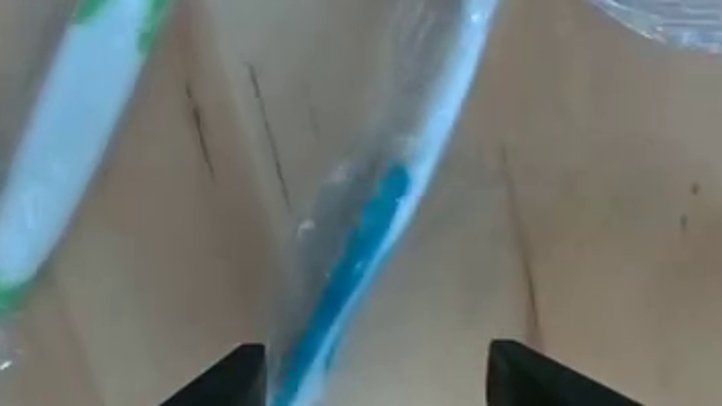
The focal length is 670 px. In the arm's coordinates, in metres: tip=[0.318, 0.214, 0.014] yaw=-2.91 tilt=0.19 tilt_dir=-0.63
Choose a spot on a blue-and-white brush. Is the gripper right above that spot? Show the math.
Blue-and-white brush: pixel (362, 251)
Where the gripper would land: (394, 331)
Error right in the picture ≈ -0.006 m
Error up in the picture ≈ 0.017 m
Picture right, in the arm's axes = (cos(yaw), sin(yaw)) = (cos(-2.91), sin(-2.91)) = (-0.973, -0.230)
Picture up, in the arm's axes = (-sin(yaw), cos(yaw)) = (0.230, -0.973)
Move = error right × picture right + error up × picture up = -0.006 × (-0.973, -0.230) + 0.017 × (0.230, -0.973) = (0.010, -0.015) m
Goal = tip + move = (0.318, 0.214) + (0.010, -0.015) = (0.328, 0.199) m
Length of the move = √(0.010² + (-0.015)²) = 0.018 m
Lined up (within 0.02 m)? 0.018 < 0.02, so yes
